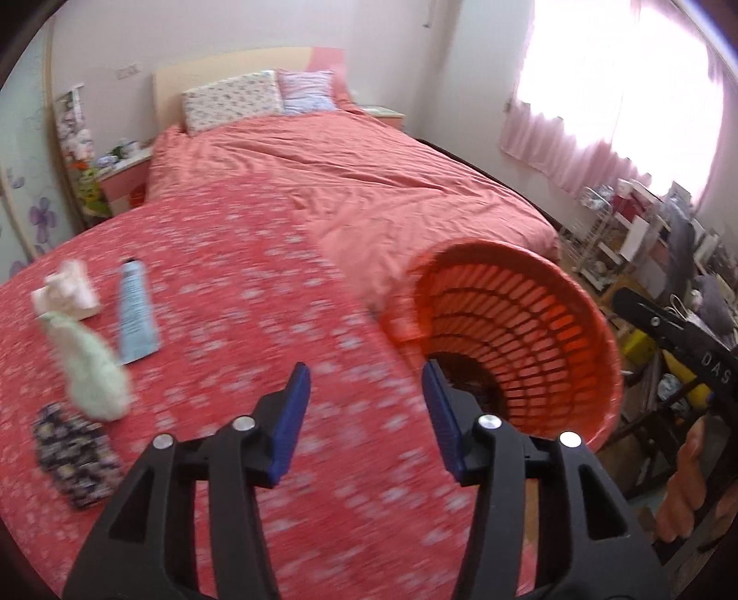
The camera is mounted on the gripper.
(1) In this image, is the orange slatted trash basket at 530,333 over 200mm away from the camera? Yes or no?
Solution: Yes.
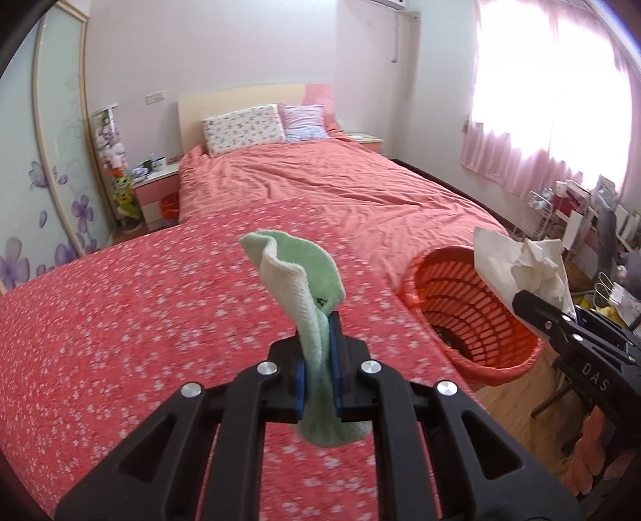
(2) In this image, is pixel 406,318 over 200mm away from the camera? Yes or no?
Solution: Yes.
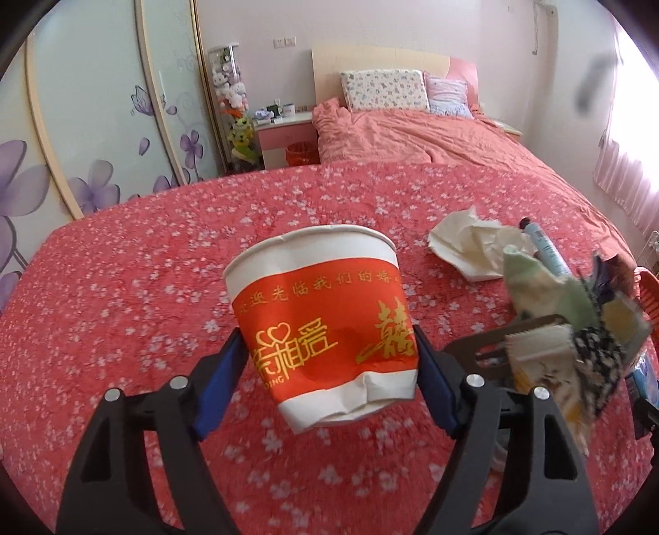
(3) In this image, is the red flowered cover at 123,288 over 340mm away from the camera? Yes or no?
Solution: No.
